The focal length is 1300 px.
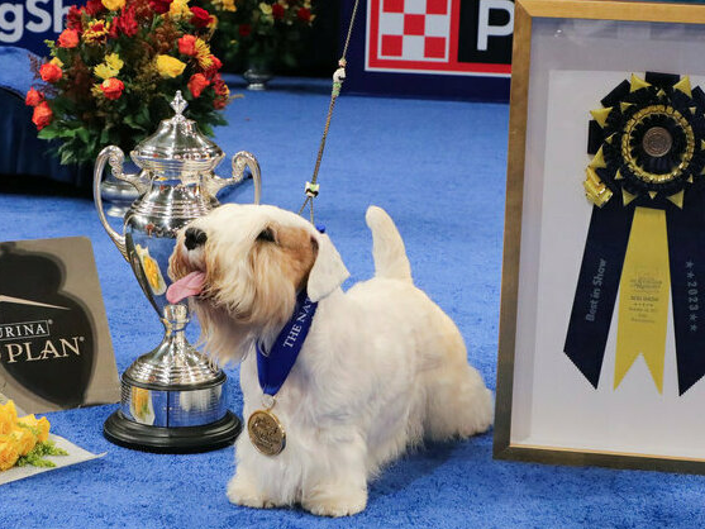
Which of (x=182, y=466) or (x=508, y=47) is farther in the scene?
(x=508, y=47)

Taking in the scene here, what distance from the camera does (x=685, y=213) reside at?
232 centimetres

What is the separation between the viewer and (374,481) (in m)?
2.33

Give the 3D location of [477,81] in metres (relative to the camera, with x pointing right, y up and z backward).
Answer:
(0.74, 1.09, -7.74)

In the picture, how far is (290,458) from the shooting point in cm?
216

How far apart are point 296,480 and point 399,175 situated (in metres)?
3.40

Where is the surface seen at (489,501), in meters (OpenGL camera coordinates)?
(0.24, -0.41, -2.25)

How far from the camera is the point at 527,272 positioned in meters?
2.38

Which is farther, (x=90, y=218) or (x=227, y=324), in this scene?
(x=90, y=218)

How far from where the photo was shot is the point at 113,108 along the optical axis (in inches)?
173

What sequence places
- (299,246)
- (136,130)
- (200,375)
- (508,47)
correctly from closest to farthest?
(299,246), (200,375), (136,130), (508,47)

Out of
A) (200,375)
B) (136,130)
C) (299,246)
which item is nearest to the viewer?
(299,246)

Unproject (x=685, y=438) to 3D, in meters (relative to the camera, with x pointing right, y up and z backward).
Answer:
(0.61, -0.32, -2.40)

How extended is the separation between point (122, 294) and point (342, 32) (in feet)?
16.8

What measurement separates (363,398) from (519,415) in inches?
15.0

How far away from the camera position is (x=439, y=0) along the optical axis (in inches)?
301

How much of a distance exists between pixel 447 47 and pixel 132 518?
592cm

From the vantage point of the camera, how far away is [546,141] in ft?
7.64

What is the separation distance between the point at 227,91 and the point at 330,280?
244 cm

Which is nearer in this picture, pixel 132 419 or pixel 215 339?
pixel 215 339

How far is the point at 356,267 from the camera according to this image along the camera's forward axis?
3836mm

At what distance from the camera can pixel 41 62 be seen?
4782mm

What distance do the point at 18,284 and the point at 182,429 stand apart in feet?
1.71
